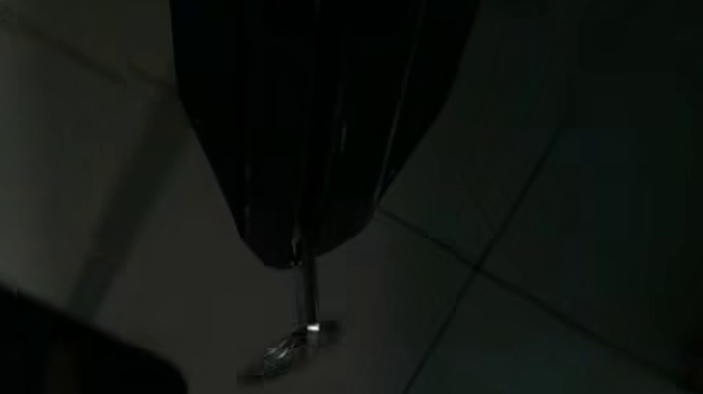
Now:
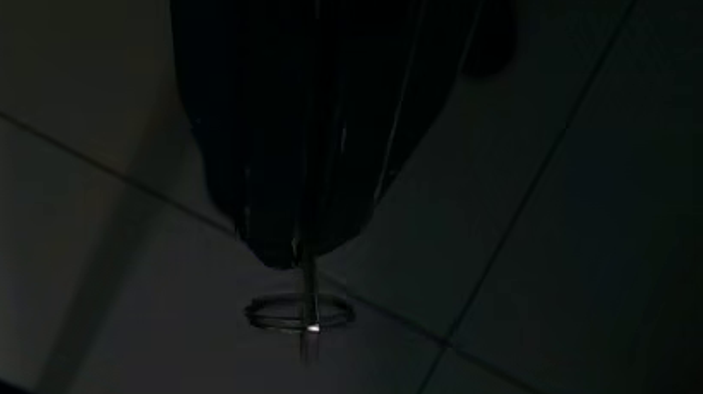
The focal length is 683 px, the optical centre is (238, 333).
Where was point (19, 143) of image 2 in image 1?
[52, 60]
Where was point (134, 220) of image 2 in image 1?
[165, 138]
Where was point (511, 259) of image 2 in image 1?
[546, 182]
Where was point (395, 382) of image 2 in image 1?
[425, 307]
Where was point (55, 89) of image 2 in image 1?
[88, 5]
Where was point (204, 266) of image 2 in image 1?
hidden
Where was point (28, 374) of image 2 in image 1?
[60, 294]
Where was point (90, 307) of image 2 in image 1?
[121, 227]
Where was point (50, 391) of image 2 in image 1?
[81, 312]
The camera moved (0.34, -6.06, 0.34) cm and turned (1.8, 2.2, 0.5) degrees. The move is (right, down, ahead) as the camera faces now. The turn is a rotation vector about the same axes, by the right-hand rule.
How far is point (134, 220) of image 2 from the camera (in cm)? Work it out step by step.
Match in image 1: (165, 138)
Lens distortion: small
With the camera's turn undone = (165, 138) rotated by (-1.8, -2.2, -0.5) degrees = (137, 161)
Shift in y = 161 - 220 = -59 px
Pixels from centre = 161 - 333 = -172 px
Depth = (focal length * move down - pixels from centre * move ahead) / shift = (683 * (-6.06) - (-172) * 0.34) / (-59) = (-4138.98 - (-58.48)) / (-59) = -4080.5 / (-59) = 69.2 cm
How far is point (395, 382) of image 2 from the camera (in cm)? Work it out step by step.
Match in image 1: (425, 307)
Lens distortion: small
With the camera's turn undone = (425, 307) rotated by (-1.8, -2.2, -0.5) degrees = (397, 327)
Shift in y = 327 - 382 = -55 px
Pixels from centre = 327 - 333 = -6 px
Depth = (focal length * move down - pixels from centre * move ahead) / shift = (683 * (-6.06) - (-6) * 0.34) / (-55) = (-4138.98 - (-2.04)) / (-55) = -4136.94 / (-55) = 75.2 cm
